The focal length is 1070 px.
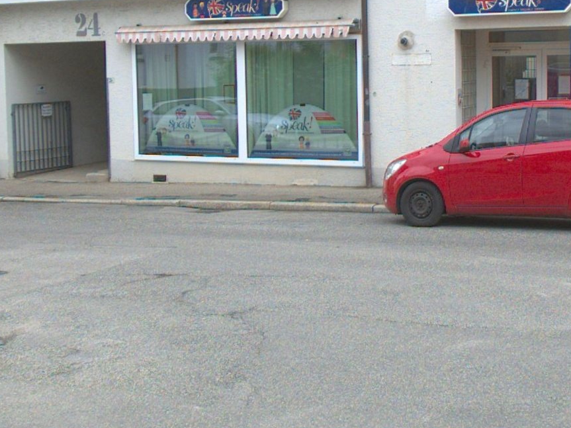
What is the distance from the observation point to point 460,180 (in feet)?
44.7

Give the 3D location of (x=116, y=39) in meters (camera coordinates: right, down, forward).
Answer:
(-3.22, -3.18, 20.40)

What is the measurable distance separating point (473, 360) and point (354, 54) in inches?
462

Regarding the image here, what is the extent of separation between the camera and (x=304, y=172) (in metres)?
18.8

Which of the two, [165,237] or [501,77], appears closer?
[165,237]

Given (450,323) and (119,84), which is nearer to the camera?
(450,323)

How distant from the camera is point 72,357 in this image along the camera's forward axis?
7818mm

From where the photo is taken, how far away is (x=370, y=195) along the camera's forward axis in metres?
17.3

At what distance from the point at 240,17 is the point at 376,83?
281 cm

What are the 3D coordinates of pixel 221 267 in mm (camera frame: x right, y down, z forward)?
(-663, 532, 11315)

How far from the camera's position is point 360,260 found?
11.4 meters

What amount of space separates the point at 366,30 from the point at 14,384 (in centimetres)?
1185

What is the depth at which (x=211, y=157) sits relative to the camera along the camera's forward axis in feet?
64.6

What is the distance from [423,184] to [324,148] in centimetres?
498

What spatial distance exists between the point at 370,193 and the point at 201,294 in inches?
312

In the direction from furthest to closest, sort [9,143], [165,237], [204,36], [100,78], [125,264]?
[100,78], [9,143], [204,36], [165,237], [125,264]

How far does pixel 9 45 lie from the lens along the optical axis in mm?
21753

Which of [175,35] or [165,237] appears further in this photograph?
[175,35]

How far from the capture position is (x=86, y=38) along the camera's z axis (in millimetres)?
20706

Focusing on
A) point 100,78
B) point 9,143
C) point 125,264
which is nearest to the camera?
point 125,264

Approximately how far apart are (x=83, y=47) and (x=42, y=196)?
525 cm

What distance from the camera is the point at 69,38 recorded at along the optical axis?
68.5 ft

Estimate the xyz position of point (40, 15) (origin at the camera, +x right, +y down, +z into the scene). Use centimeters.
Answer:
(-484, -374, 2121)
